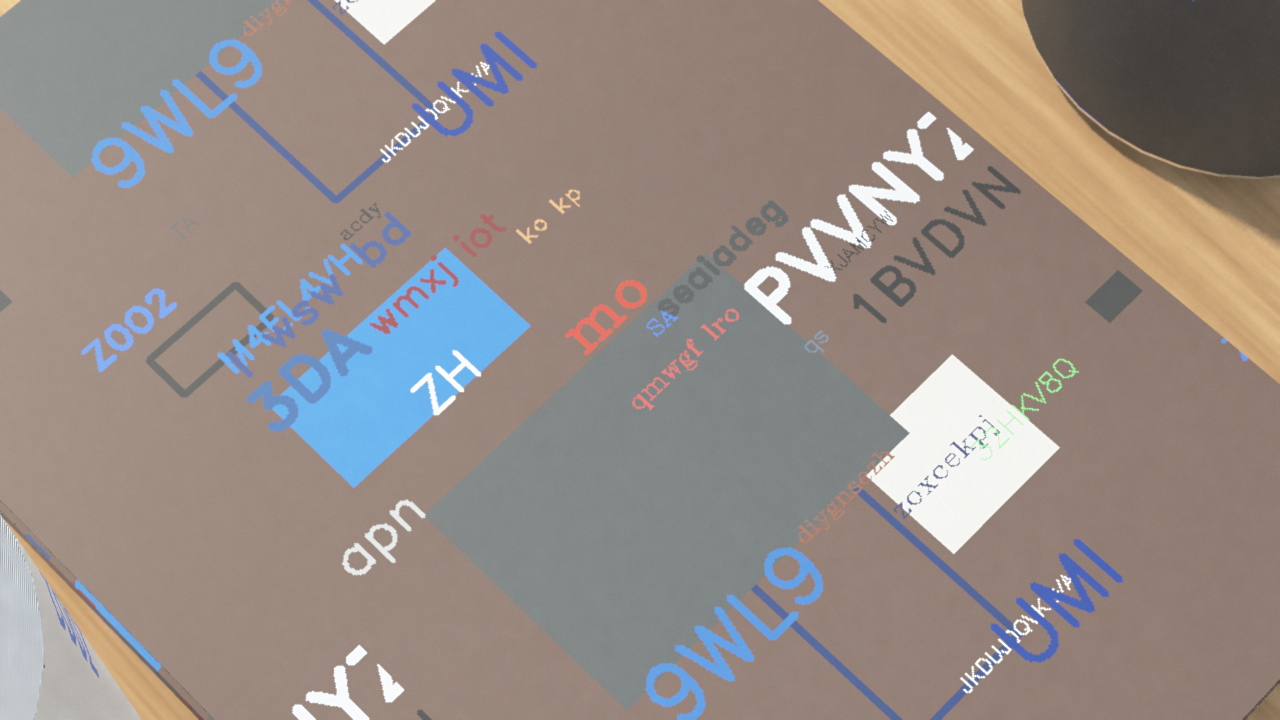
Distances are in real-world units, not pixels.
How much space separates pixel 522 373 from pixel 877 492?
58 millimetres

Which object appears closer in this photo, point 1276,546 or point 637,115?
point 1276,546

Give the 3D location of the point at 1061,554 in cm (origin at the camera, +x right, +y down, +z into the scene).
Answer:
(6.4, 3.0, 41.0)

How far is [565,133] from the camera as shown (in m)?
0.439

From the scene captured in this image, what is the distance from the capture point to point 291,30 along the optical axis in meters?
0.448

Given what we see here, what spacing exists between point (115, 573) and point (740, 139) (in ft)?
0.398

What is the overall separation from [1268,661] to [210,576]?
160mm

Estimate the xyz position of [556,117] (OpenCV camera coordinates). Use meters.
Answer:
(-0.014, -0.040, 0.441)

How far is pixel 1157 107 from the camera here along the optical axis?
0.428 meters

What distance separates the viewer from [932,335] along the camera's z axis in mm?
424

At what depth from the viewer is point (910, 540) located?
16.19 inches

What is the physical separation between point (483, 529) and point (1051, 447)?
0.088 meters

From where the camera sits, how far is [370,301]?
1.405 ft

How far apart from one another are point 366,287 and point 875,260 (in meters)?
0.081

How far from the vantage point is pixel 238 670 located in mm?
405

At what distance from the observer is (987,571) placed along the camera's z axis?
409mm

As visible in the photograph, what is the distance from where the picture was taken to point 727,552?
41.1cm

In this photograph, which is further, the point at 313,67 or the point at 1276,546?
the point at 313,67

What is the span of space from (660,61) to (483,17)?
0.031 metres

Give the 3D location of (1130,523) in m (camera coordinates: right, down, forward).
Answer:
(0.075, 0.025, 0.412)

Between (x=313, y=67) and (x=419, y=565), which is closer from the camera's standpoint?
(x=419, y=565)
